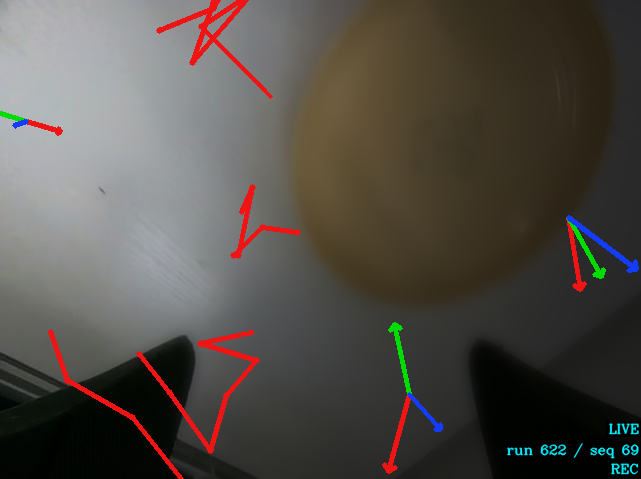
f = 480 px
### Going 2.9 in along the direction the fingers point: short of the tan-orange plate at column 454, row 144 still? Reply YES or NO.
YES.

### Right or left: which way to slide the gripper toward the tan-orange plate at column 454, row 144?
Right.

